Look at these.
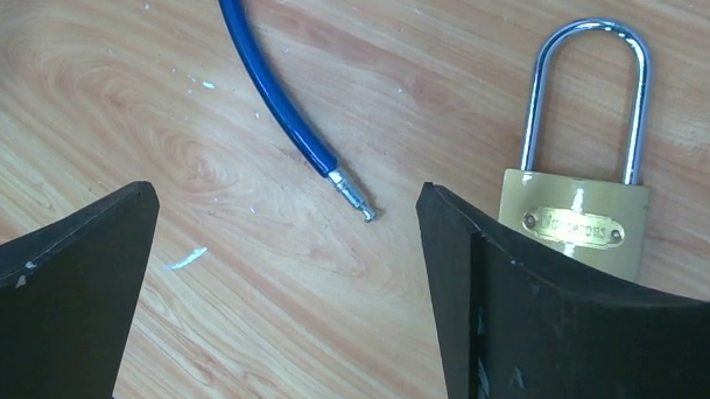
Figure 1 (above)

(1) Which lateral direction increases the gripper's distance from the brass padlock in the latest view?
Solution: left
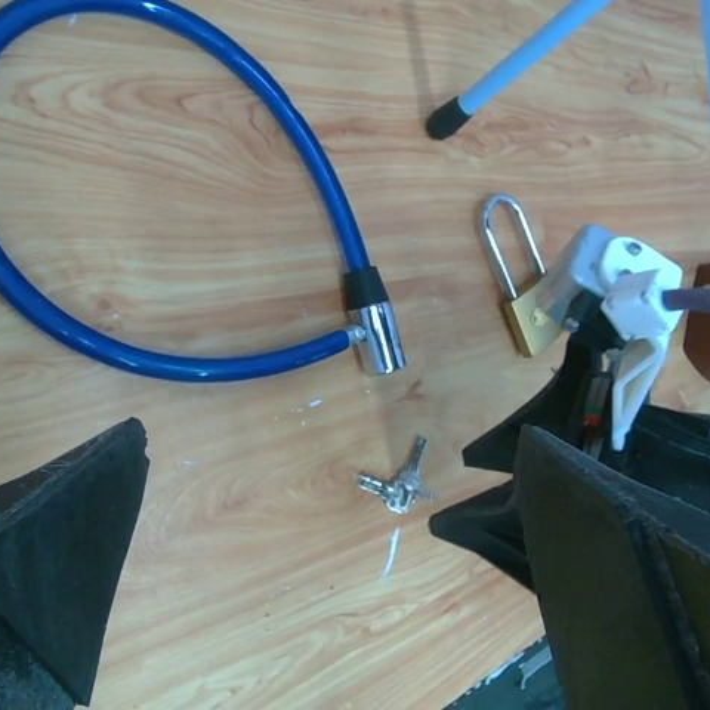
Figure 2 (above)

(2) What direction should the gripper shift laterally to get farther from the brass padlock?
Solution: left
